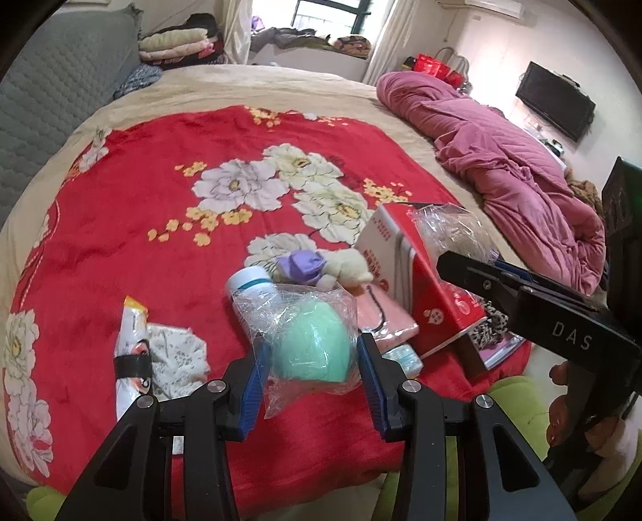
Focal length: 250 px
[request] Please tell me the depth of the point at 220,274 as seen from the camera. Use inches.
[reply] 10.7in
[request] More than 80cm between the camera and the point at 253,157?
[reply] Nope
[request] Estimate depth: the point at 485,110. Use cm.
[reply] 81.7cm
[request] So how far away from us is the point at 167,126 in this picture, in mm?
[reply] 450mm
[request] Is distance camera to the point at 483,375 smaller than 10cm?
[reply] Nope
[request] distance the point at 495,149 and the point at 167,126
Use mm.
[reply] 1016mm
